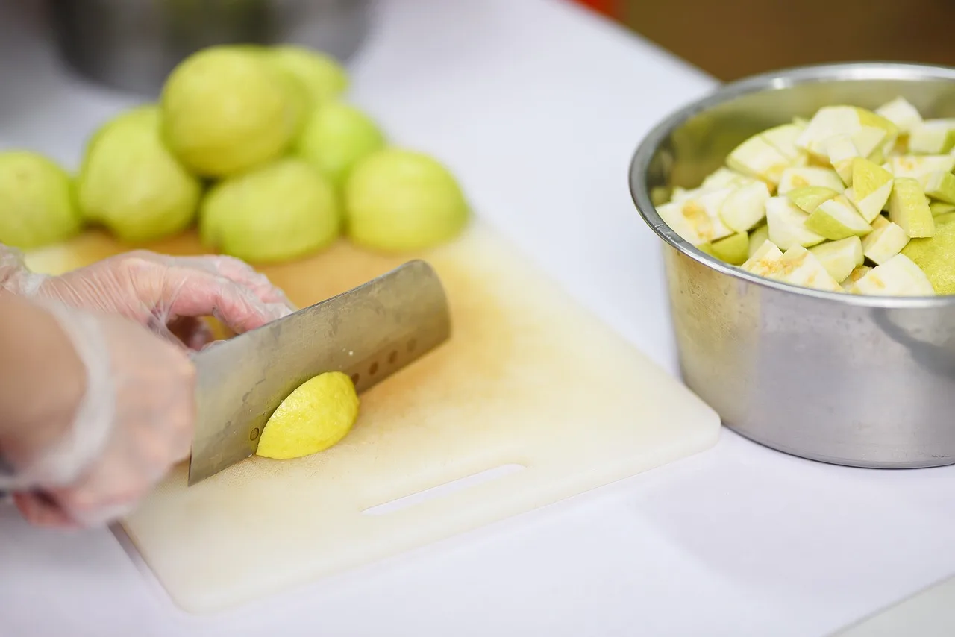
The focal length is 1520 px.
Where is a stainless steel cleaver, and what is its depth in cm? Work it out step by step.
Position in the image: (309, 353)
Endpoints: (196, 423), (440, 286)
Size in pixels = √((440 - 196)² + (423 - 286)²) = 280 px
Actual size ≈ 17.3 cm
Depth = focal length · actual size / size in pixels = 1520 · 17.3 / 280 = 93.9 cm
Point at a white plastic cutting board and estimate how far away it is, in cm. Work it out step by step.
Position in the image: (422, 431)
Endpoints: (126, 526), (647, 359)
Size in pixels = √((647 - 126)² + (526 - 359)²) = 547 px
Actual size ≈ 34.4 cm
Depth = focal length · actual size / size in pixels = 1520 · 34.4 / 547 = 95.6 cm
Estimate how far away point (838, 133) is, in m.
0.994
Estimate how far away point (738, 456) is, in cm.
95.5
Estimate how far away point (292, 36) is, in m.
1.356
